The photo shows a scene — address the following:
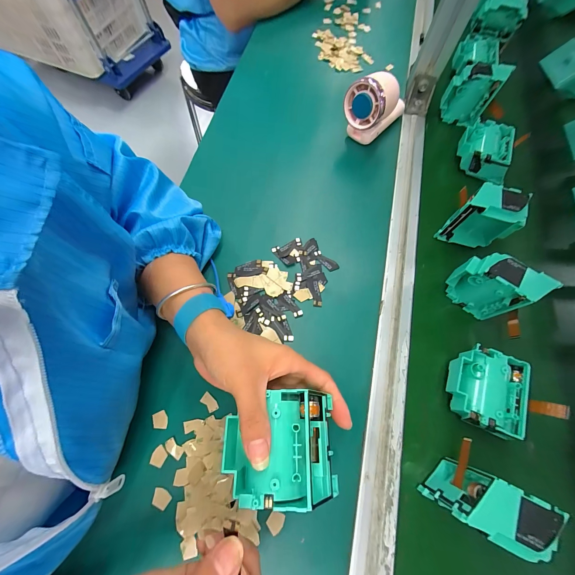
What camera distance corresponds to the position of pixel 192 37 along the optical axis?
675 millimetres

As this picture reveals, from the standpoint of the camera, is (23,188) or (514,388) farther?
(514,388)

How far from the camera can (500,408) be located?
257mm

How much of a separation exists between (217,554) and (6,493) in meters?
0.136

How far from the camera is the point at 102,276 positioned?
20.6cm

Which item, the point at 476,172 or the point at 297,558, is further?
the point at 476,172

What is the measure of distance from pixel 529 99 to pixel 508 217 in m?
0.450

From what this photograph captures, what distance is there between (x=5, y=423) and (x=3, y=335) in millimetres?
46

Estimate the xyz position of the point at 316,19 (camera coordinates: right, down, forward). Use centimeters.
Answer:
(5.7, -53.9, 54.1)

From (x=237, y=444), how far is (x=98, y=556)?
17.0 centimetres

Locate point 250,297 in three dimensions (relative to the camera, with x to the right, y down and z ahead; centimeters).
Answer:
(-4.5, 1.2, 32.5)

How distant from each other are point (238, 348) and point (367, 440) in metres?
0.172

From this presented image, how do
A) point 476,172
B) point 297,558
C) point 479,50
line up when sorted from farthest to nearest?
point 479,50 > point 476,172 > point 297,558

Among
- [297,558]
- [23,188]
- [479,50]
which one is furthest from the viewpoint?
[479,50]

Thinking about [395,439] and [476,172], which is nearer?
[395,439]

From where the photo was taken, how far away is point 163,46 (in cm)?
138.0

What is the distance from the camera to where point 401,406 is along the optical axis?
11.26 inches

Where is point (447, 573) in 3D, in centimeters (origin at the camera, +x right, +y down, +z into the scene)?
(19.0, 33.9, 31.9)

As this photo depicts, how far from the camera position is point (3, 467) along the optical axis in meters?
0.162

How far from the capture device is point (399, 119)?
44.1 centimetres

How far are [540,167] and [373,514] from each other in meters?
0.575

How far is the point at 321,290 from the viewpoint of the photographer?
327 millimetres

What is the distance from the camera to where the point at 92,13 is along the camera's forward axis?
1164mm
